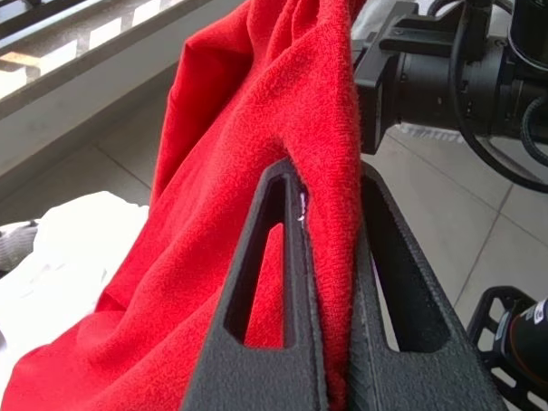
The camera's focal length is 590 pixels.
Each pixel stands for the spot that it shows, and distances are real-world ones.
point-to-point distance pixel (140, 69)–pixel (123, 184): 0.26 metres
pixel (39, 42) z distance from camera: 1.02 metres
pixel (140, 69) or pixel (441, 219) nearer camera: pixel (140, 69)
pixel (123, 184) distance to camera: 1.25 metres
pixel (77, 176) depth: 1.22 metres
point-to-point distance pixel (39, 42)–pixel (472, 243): 1.07 metres
